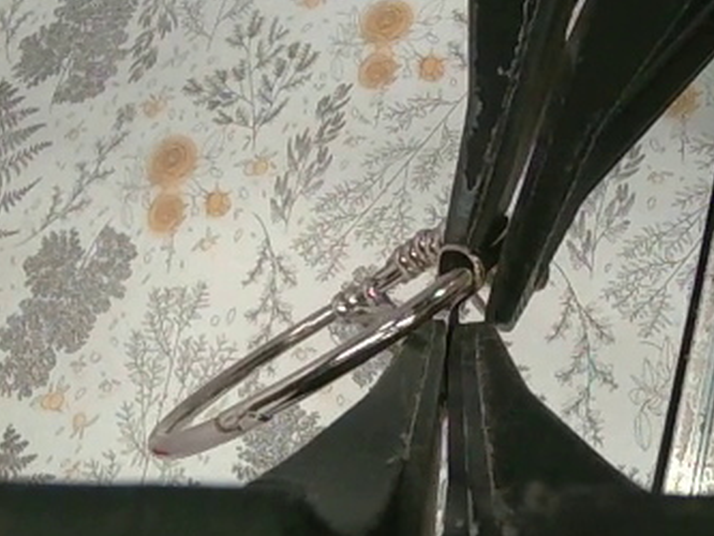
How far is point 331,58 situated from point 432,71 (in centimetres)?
7.8

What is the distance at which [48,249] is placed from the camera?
0.619 metres

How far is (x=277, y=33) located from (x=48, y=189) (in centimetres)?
20.3

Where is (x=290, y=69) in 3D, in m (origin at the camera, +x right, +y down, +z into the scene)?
(-0.047, -0.143, 0.604)

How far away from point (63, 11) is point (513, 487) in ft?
2.348

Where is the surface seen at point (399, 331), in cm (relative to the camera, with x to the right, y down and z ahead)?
(0.7, 1.0, 13.4)

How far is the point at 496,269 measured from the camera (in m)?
0.142

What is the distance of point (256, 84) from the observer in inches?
23.99

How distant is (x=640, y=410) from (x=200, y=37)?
422 mm

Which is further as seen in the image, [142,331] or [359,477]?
[142,331]

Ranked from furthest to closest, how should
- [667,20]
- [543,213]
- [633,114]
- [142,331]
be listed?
[142,331]
[633,114]
[543,213]
[667,20]

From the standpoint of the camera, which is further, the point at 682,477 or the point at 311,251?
the point at 311,251

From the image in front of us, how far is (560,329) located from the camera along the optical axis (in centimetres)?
47.2

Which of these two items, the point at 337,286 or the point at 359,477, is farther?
the point at 337,286

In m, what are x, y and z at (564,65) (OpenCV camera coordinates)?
(0.031, -0.030, 0.121)

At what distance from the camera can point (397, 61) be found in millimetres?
576

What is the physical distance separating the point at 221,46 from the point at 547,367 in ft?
1.140

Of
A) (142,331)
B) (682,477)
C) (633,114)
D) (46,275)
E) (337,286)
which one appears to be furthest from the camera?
(46,275)

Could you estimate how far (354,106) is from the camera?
1.885 ft

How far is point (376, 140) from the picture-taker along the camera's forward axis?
55.9cm

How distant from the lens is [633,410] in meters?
0.443

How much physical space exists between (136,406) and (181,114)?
212 mm

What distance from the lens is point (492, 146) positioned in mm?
131
